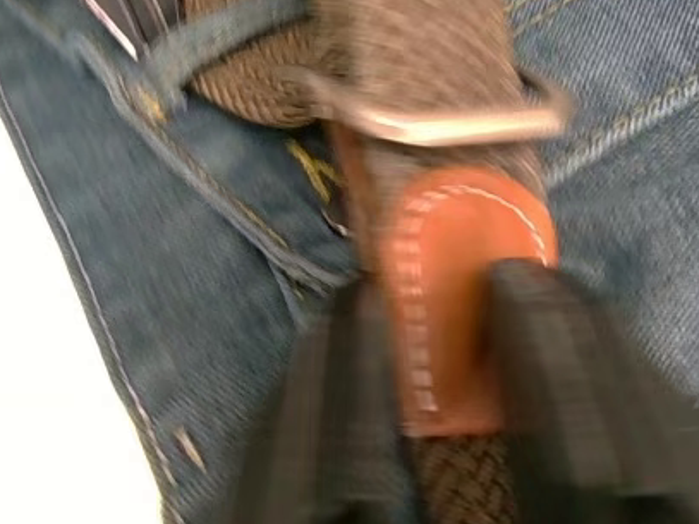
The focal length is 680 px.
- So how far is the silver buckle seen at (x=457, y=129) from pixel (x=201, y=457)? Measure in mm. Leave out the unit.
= 74
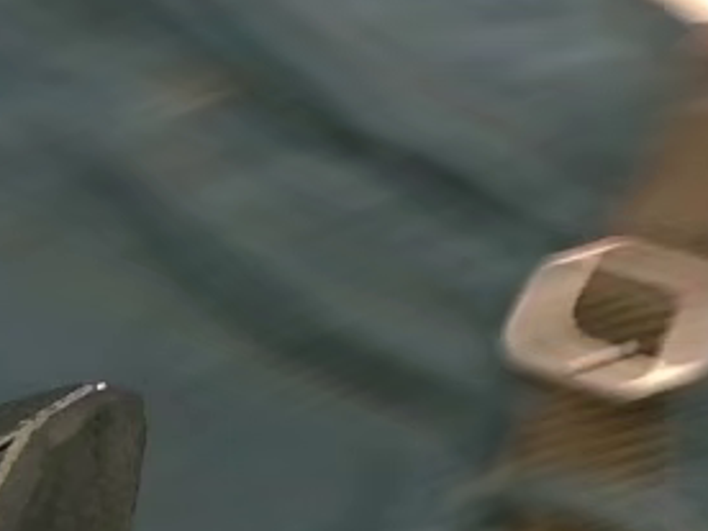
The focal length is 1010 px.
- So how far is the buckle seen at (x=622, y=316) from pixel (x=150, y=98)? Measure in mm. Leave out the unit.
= 138
